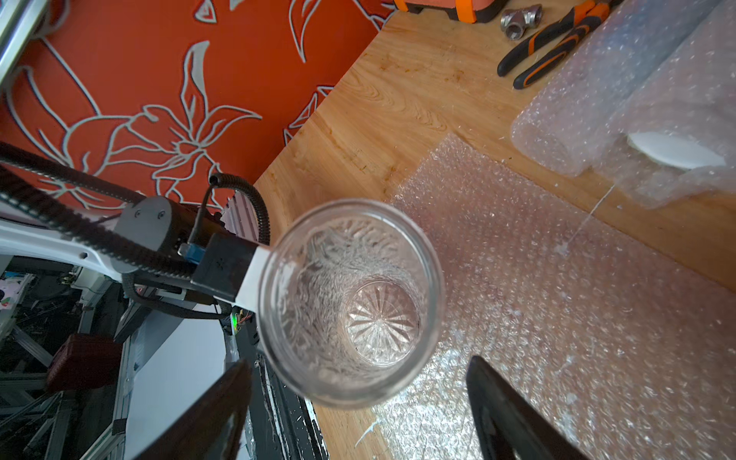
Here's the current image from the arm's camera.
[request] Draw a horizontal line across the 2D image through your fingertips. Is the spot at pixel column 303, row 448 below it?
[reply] yep
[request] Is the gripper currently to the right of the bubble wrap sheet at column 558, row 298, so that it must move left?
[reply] nope
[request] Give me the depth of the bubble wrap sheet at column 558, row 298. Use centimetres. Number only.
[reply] 24.7
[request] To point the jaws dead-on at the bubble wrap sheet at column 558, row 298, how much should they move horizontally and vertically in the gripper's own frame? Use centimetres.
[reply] 18.9 right, 8.2 down
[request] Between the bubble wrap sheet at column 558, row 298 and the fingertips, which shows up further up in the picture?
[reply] the bubble wrap sheet at column 558, row 298
